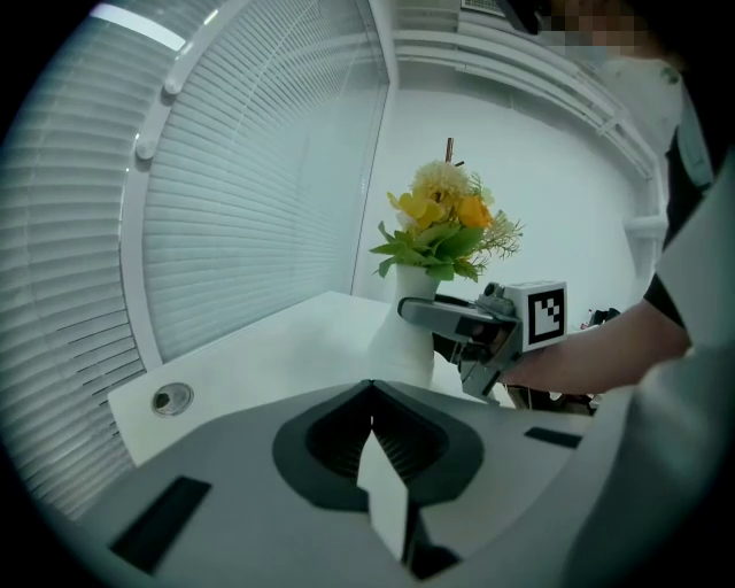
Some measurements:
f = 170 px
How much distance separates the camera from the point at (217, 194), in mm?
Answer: 261 millimeters
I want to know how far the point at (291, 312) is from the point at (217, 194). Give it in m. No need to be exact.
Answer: 0.38 meters
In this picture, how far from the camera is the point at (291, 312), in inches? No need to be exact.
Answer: 21 inches
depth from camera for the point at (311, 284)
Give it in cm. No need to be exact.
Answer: 71 centimeters
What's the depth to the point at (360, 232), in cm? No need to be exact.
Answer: 117 centimeters
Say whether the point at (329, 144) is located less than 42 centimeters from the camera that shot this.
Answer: no
